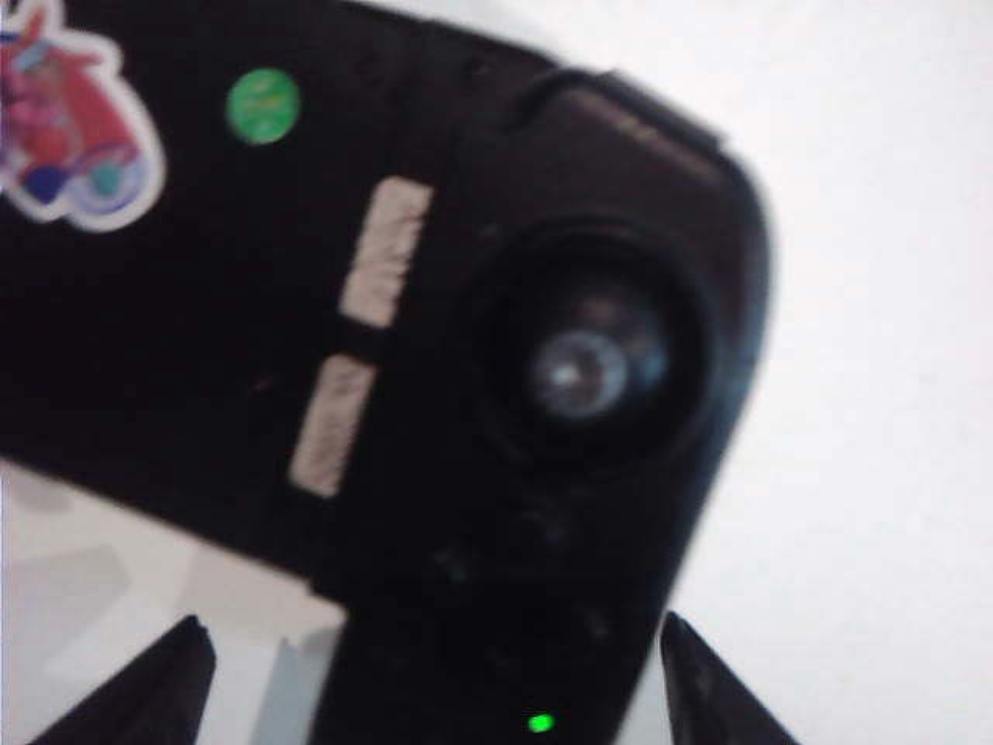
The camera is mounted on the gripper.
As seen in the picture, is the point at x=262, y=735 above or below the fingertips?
Below.

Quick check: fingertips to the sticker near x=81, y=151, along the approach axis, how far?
0.03 metres.

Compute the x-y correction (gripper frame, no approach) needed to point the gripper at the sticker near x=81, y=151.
0.05 metres to the left and 0.06 metres up.

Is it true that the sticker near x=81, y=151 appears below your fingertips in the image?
No.

